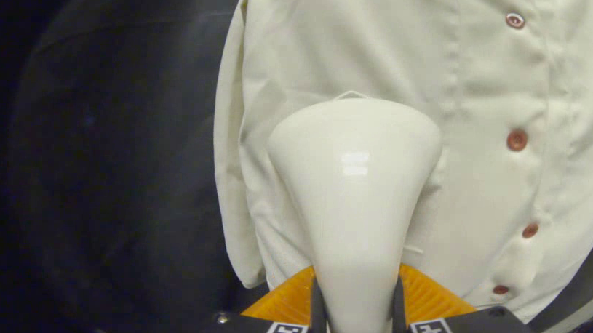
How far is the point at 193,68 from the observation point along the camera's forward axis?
343 millimetres

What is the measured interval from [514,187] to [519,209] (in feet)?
0.068

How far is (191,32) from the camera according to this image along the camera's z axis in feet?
1.043

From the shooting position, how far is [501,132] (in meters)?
0.100

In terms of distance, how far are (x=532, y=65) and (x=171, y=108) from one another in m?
0.450

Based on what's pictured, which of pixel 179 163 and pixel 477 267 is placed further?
pixel 179 163

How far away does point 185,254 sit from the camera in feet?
1.186

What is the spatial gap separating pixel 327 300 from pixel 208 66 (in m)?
0.409

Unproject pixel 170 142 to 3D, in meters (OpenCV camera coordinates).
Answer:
(-0.218, -0.042, 0.353)

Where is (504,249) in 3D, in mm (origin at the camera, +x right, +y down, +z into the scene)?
(152, 78, 115)

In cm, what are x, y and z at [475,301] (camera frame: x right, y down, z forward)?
(14.8, 14.8, 13.1)

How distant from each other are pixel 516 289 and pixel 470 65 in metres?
0.222

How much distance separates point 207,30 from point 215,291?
550mm

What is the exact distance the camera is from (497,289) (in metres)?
0.121

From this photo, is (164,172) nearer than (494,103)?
No

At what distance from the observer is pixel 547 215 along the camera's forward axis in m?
0.094

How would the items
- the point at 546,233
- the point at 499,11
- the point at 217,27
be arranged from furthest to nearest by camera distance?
the point at 217,27, the point at 546,233, the point at 499,11

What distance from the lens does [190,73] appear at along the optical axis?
1.126ft

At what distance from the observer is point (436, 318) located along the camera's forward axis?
0.062 m

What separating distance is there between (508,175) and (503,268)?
0.326 ft

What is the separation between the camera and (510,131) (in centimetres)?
9.6

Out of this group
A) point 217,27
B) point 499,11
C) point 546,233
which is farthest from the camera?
point 217,27

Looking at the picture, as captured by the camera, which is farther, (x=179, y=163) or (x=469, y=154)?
(x=179, y=163)
